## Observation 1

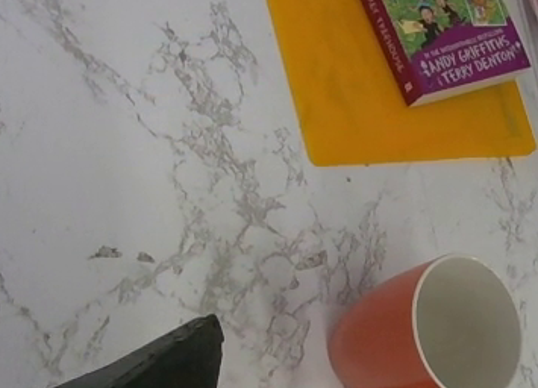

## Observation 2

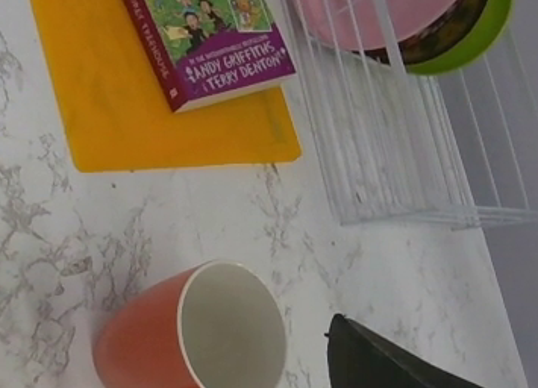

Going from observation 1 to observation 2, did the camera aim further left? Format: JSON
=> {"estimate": "no"}
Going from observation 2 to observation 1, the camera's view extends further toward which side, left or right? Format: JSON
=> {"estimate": "left"}
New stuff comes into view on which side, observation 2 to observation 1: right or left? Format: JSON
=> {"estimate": "left"}
